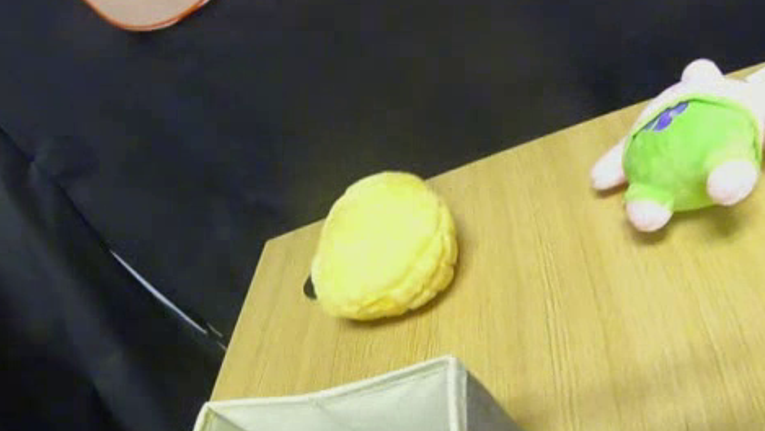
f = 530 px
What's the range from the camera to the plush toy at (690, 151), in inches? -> Its depth is about 14.5 in.
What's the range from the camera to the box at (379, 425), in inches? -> Its depth is about 11.9 in.
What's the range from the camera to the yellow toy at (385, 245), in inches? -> Its depth is about 19.3 in.
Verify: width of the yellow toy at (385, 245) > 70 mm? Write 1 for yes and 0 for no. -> 1
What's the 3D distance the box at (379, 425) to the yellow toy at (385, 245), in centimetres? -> About 22.5 cm.
